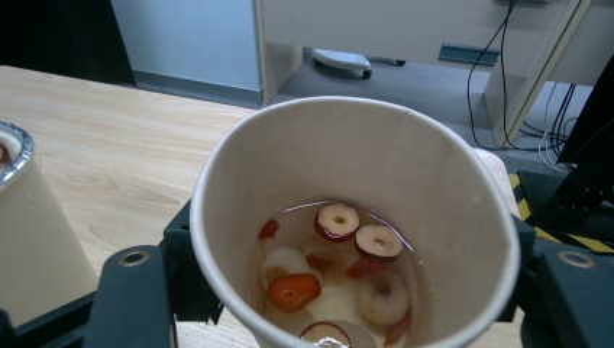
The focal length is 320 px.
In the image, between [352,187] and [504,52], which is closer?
[352,187]

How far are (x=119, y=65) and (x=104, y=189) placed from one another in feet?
4.675

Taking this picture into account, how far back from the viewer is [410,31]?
121.7cm

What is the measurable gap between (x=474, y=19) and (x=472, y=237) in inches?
51.73

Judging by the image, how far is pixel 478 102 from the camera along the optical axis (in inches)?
67.47

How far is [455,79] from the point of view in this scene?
75.90 inches

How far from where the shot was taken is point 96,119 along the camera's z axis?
0.410m

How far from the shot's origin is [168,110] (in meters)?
0.431

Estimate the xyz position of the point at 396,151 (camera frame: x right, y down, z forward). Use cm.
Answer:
(3.0, -0.7, 10.5)

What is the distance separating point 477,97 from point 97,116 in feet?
6.068

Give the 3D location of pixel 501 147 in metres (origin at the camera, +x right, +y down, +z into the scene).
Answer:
(0.876, -0.119, 1.400)

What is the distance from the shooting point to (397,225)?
0.121 meters

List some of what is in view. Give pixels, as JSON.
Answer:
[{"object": "paper cup", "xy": [355, 224]}]

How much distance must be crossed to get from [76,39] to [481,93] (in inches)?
79.30

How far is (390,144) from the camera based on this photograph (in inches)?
4.16

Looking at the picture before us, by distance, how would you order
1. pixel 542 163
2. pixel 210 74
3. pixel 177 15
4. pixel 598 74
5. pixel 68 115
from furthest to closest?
1. pixel 210 74
2. pixel 177 15
3. pixel 542 163
4. pixel 598 74
5. pixel 68 115

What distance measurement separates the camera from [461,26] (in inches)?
45.30

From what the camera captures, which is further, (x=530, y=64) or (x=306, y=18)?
(x=306, y=18)
